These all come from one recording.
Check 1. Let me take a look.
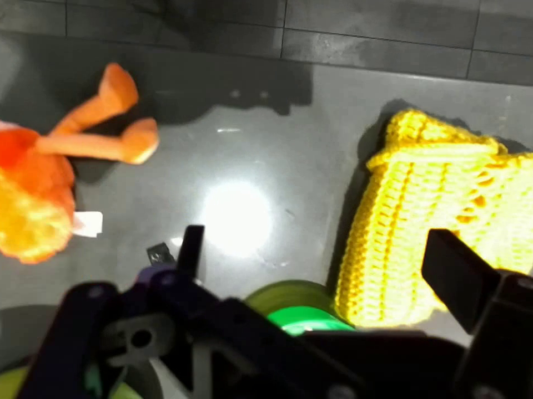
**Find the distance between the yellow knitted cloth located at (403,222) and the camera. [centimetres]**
Seen from the camera, the yellow knitted cloth located at (403,222) lies at a depth of 30.5 centimetres.

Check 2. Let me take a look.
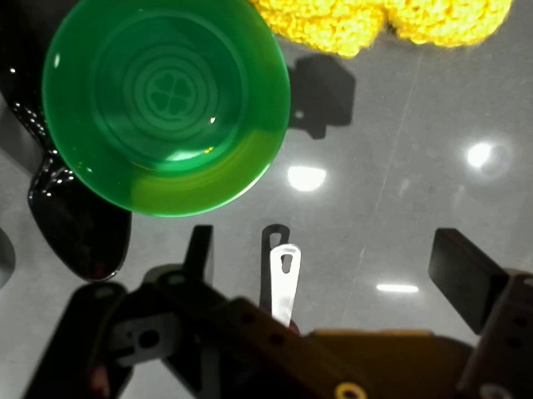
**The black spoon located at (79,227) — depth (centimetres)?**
The black spoon located at (79,227) is at a depth of 22.5 centimetres.

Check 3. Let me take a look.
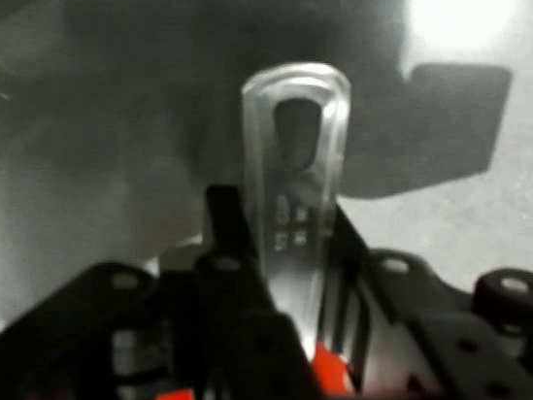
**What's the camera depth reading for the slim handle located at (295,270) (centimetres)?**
The slim handle located at (295,270) lies at roughly 15.8 centimetres from the camera.

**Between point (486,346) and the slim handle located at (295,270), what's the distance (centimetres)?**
The distance of point (486,346) from the slim handle located at (295,270) is about 5.8 centimetres.

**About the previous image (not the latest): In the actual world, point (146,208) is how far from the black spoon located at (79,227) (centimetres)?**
The estimated distance from the black spoon located at (79,227) to point (146,208) is 4.3 centimetres.

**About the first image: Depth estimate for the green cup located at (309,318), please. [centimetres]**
Looking through the camera, the green cup located at (309,318) is about 33.3 centimetres away.

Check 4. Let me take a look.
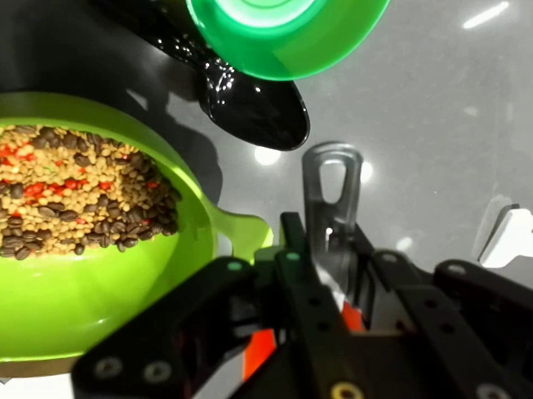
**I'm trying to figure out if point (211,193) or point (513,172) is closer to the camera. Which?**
Between point (211,193) and point (513,172), the lens is nearest to point (211,193).

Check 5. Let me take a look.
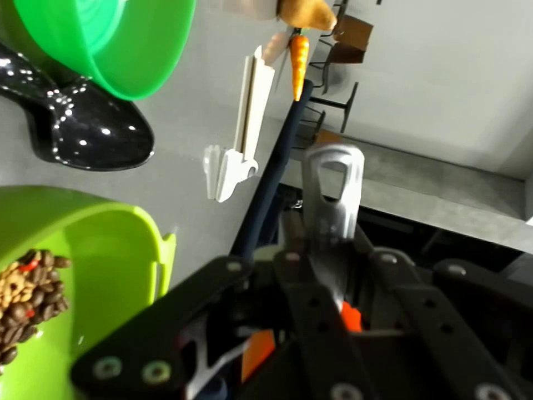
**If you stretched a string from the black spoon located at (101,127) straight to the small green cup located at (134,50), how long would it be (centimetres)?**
The vector from the black spoon located at (101,127) to the small green cup located at (134,50) has a length of 5.6 centimetres.

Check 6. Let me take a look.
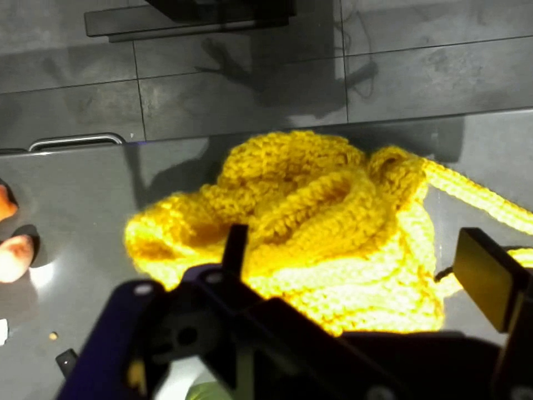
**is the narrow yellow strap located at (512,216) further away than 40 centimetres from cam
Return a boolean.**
False

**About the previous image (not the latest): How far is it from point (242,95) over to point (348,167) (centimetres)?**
Measured point to point, point (242,95) and point (348,167) are 49.4 centimetres apart.

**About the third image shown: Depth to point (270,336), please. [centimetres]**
The range from the camera to point (270,336) is 10.2 centimetres.

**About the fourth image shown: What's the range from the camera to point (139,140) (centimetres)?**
The estimated depth of point (139,140) from the camera is 18.7 centimetres.

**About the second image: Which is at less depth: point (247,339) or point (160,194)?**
Of point (247,339) and point (160,194), nearest the camera position is point (247,339).

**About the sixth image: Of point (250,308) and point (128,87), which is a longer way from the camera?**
Comparing point (128,87) and point (250,308), the more distant object is point (128,87).

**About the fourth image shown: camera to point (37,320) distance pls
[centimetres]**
Relative to the camera, point (37,320) sits at a depth of 27.5 centimetres.

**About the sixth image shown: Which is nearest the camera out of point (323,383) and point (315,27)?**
Of the two, point (323,383) and point (315,27), the one nearest the camera is point (323,383).

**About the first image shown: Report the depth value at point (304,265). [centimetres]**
Measured from the camera, point (304,265) is 35.0 centimetres away.

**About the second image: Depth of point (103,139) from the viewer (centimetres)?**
The distance from the camera to point (103,139) is 22.7 centimetres.

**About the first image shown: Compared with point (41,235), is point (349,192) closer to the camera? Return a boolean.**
False

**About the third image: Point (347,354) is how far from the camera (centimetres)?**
The camera's distance to point (347,354) comes out to 14.6 centimetres.

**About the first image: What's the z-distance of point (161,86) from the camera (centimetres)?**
The distance between the lens and point (161,86) is 29.7 centimetres.

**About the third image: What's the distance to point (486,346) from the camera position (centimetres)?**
The depth at point (486,346) is 10.5 centimetres.

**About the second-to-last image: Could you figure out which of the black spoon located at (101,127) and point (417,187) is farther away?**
Given the black spoon located at (101,127) and point (417,187), the farther one from the lens is point (417,187).

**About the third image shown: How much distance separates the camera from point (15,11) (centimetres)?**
From where the picture was taken, point (15,11) is about 16.3 centimetres away.

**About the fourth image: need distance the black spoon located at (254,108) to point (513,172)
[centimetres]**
The distance of the black spoon located at (254,108) from point (513,172) is about 33.4 centimetres.

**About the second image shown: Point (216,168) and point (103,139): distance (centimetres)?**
Between point (216,168) and point (103,139), the distance is 6.6 centimetres.

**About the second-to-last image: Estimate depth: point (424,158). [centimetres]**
From the lens, point (424,158) is about 462.3 centimetres away.

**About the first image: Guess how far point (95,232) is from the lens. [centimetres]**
Measured from the camera, point (95,232) is 30.9 centimetres away.

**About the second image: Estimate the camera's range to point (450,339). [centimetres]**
The distance from the camera to point (450,339) is 9.8 centimetres.

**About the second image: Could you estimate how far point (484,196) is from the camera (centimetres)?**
From where the picture was taken, point (484,196) is about 32.5 centimetres away.

